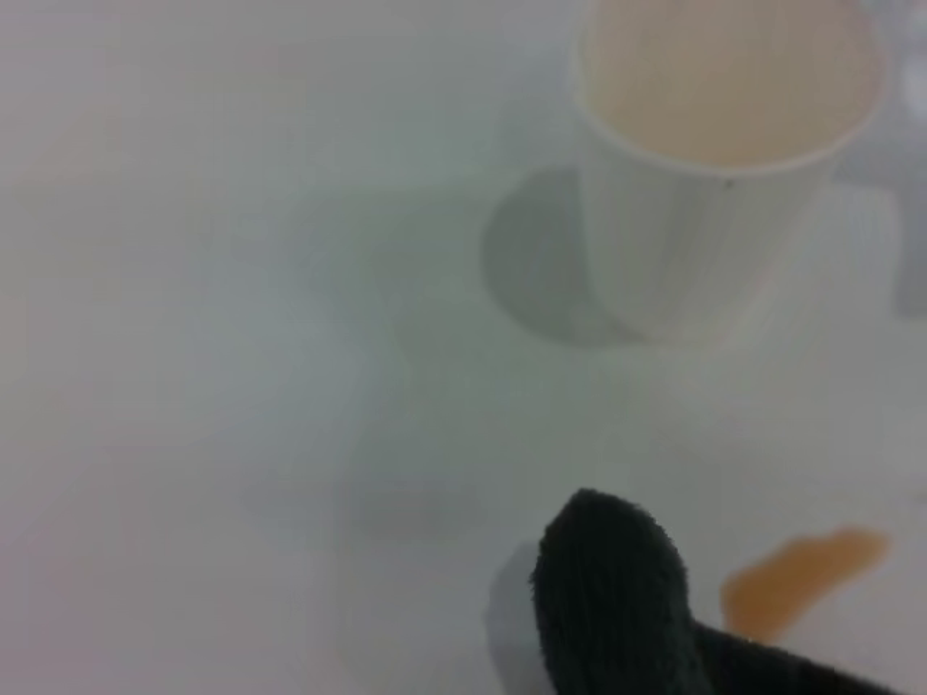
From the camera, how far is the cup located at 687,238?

20.9 centimetres or so.

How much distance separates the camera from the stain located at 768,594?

It's 21.9 centimetres away.

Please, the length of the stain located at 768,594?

Best guess, 4.4 centimetres.

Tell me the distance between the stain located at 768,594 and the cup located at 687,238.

I'd say 9.0 centimetres.

